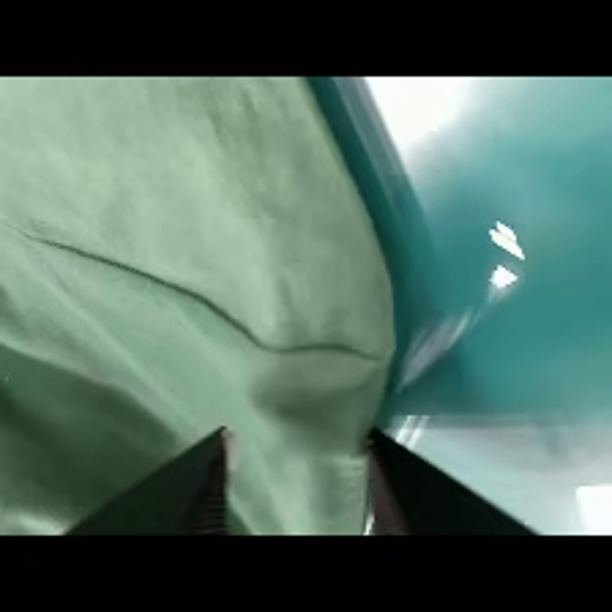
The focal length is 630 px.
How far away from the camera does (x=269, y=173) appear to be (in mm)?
162

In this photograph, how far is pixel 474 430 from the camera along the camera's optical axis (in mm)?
193

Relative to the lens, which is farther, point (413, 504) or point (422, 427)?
point (422, 427)

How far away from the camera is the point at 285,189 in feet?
0.534

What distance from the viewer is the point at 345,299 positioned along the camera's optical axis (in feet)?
0.562

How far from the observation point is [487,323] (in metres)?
0.169

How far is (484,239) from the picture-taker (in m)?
0.155

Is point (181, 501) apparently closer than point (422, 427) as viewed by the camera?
Yes

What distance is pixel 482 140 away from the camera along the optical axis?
0.467ft

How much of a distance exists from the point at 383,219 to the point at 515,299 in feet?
0.129

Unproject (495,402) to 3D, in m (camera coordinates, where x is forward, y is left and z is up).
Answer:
(0.184, -0.067, -0.018)

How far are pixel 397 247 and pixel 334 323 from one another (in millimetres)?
27

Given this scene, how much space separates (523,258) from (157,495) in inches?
4.13

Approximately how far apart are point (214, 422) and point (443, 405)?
7.8 cm

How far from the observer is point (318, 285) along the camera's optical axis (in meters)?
0.172

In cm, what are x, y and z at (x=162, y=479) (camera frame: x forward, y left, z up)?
(15.4, 2.5, -3.4)

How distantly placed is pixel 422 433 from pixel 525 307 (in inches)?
2.25

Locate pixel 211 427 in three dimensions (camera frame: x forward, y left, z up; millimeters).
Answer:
(220, 19, -31)

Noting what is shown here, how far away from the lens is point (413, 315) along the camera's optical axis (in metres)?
0.174

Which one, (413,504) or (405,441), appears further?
(405,441)

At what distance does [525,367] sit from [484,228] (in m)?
0.043
